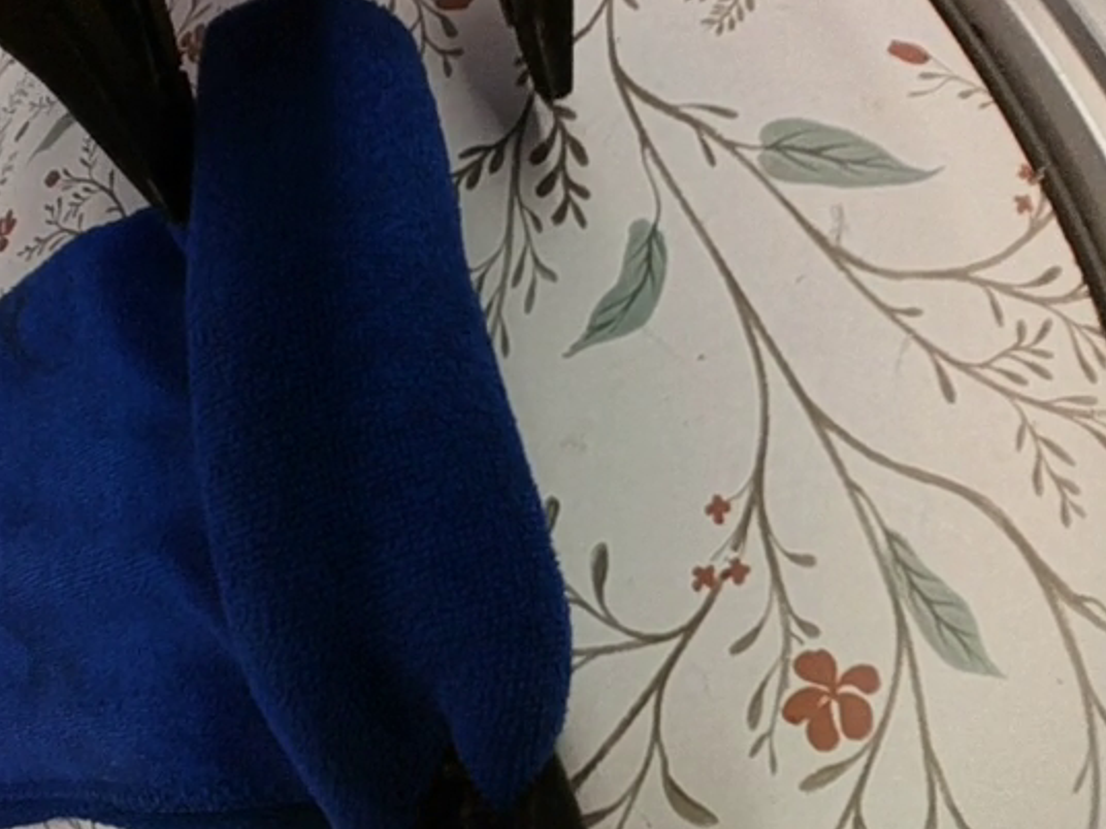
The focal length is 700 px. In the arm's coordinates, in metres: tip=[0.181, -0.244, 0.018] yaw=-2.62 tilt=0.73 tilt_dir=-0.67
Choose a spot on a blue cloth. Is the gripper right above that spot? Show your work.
Blue cloth: pixel (166, 619)
Spot straight below the gripper: (531, 747)
Error right in the image ~ -0.071 m
Error up in the image ~ 0.019 m
Image right, in the arm's axes = (cos(yaw), sin(yaw)) = (cos(-2.62), sin(-2.62)) = (-0.867, -0.498)
Image up, in the arm's axes = (-sin(yaw), cos(yaw)) = (0.498, -0.867)
Move = error right * image right + error up * image up = -0.071 * (-0.867, -0.498) + 0.019 * (0.498, -0.867) = (0.071, 0.019) m
Target = tip + move = (0.181, -0.244) + (0.071, 0.019) = (0.252, -0.225) m
Length of the move = sqrt(0.071**2 + 0.019**2) = 0.073 m
Lined up (within 0.02 m)? 0.073 >= 0.02, so no
